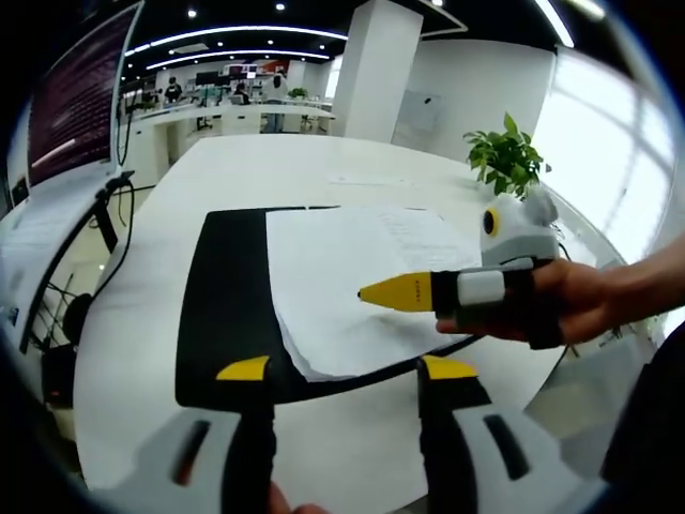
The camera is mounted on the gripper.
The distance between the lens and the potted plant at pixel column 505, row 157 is 65.6cm.
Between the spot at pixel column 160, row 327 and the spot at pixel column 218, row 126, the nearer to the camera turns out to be the spot at pixel column 160, row 327.
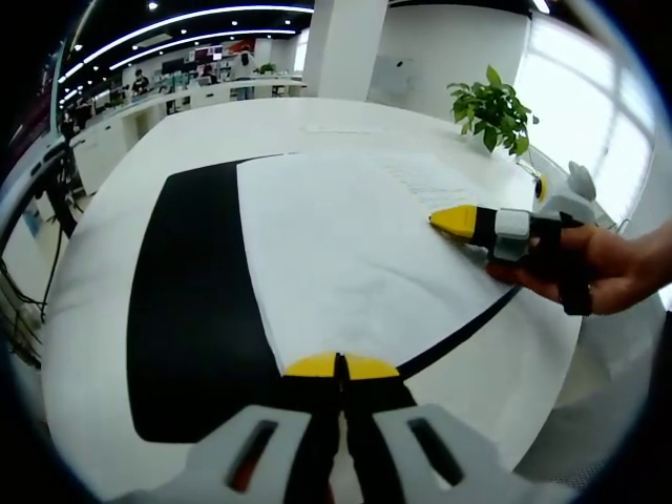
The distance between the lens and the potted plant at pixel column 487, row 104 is 55.1cm.
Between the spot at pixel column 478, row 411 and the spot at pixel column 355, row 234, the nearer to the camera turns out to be the spot at pixel column 478, row 411.
